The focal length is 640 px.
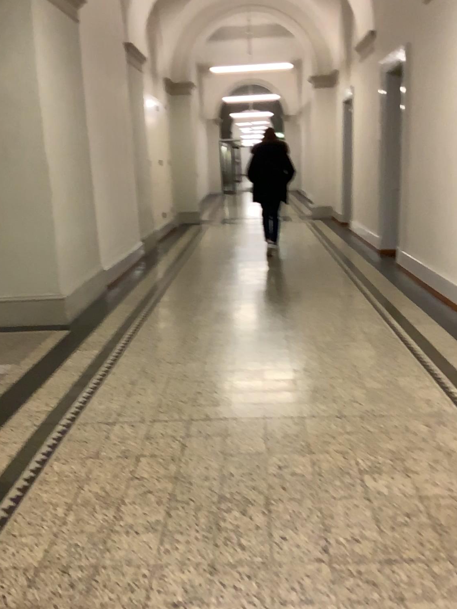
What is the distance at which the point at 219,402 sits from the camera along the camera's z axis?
3689 mm

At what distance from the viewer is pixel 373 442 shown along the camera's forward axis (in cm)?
312

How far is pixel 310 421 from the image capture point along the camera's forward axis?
339 centimetres

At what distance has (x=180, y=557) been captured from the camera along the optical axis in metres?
2.28

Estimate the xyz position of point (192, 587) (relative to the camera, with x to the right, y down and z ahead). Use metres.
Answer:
(-0.12, 0.92, 2.12)

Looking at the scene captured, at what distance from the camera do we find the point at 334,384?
3.92m

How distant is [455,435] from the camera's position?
3.15 meters

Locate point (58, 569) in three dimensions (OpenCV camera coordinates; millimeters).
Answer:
(-587, 917, 2250)

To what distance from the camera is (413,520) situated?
2442mm

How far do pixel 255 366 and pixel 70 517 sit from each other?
1.96m

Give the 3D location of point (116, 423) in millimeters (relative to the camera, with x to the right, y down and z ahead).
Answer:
(-599, 639, 3449)

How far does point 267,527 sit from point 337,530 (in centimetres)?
26

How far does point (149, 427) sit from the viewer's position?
3.39 m

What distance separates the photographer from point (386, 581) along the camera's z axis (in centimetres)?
212
